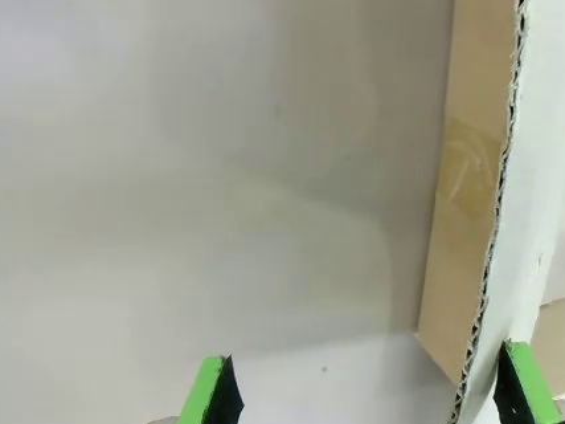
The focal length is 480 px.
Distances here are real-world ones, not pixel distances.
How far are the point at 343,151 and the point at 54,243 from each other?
16.6 centimetres

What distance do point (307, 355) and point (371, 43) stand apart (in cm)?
19.9

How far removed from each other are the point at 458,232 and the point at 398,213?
4.0 cm

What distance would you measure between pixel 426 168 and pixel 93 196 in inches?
7.49

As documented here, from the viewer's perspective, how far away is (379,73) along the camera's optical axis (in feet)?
0.820

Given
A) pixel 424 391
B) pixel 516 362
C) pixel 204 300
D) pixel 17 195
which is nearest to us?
pixel 516 362

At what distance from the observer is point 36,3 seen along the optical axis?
19.6cm

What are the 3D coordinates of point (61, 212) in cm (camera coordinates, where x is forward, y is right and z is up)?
(23.7, -11.7, 0.0)

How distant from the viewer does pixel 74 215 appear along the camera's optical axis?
239 millimetres

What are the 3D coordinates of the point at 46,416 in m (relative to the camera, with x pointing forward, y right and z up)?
(0.279, -0.162, -0.136)

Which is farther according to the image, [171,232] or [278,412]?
[278,412]

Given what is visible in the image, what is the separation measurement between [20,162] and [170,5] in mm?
108

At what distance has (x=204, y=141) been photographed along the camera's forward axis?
9.52 inches

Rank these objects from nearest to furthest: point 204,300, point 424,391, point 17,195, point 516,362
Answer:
point 516,362
point 17,195
point 204,300
point 424,391

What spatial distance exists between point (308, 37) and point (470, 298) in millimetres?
167

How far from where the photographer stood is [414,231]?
0.962 feet

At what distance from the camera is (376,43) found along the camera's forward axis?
0.797 feet

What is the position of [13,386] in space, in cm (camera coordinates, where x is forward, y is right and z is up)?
(26.6, -17.7, -11.1)

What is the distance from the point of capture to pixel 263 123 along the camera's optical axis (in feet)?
0.808

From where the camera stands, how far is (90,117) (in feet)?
0.733

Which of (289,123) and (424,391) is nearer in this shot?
(289,123)

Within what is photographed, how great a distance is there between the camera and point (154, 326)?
0.274 metres

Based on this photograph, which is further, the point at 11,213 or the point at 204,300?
the point at 204,300
